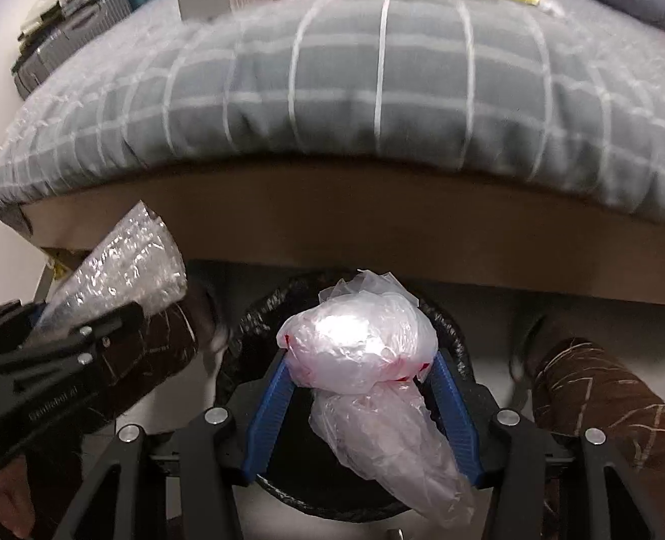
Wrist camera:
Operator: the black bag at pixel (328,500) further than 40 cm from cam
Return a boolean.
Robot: false
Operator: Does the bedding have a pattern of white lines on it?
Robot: Yes, the grey bedding has white lines crossing it.
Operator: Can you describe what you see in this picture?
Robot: A gripper with blue pads holds a knotted, translucent plastic bag over a black-lined bin beside a bed with grey checked bedding, while another gripper at the left holds a piece of clear plastic.
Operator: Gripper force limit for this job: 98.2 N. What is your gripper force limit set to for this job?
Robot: The gripper force limit is 98.2 N.
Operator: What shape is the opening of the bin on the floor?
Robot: Round
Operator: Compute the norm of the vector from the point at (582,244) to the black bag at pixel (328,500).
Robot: approx. 36.2 cm
